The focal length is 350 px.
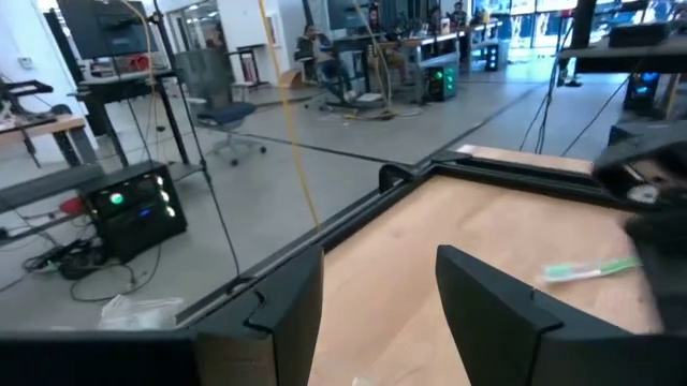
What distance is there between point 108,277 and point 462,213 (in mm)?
2119

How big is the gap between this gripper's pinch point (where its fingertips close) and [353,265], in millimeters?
347

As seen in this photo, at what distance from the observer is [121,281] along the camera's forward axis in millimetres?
1899

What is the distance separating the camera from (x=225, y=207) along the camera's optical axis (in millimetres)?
2587

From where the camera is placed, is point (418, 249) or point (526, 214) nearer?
point (418, 249)

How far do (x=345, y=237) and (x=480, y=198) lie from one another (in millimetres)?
239

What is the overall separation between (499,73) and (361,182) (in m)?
3.86

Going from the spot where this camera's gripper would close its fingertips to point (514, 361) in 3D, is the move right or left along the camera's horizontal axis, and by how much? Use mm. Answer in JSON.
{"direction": "right", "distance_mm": 22}

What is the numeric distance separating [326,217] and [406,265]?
1851 mm

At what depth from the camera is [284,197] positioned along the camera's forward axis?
2608 mm

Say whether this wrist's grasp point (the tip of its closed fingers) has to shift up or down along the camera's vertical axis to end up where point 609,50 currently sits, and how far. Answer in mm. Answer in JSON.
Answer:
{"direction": "up", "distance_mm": 408}

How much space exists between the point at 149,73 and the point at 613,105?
435.7 cm

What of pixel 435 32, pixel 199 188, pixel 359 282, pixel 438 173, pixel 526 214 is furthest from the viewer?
pixel 435 32

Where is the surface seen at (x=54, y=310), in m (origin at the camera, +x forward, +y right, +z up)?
(1.739, -1.477, -0.577)

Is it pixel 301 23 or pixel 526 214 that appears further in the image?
pixel 301 23

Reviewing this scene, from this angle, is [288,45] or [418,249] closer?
[418,249]

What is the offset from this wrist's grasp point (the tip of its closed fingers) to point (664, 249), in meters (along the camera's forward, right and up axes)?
(0.074, 0.160, -0.009)

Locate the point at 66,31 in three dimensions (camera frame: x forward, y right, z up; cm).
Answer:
(227.3, -185.1, 109.0)

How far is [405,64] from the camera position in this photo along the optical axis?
15.021ft

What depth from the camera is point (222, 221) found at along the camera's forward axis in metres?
2.27

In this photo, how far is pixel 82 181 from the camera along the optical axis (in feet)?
6.76

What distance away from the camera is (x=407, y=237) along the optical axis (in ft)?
1.62

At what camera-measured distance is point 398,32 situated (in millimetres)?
4499

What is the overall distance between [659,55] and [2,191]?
2833mm

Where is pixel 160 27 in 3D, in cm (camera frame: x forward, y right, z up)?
(255.8, -138.0, 125.7)

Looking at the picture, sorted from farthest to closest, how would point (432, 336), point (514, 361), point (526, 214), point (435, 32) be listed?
1. point (435, 32)
2. point (526, 214)
3. point (432, 336)
4. point (514, 361)

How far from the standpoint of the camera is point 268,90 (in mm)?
5929
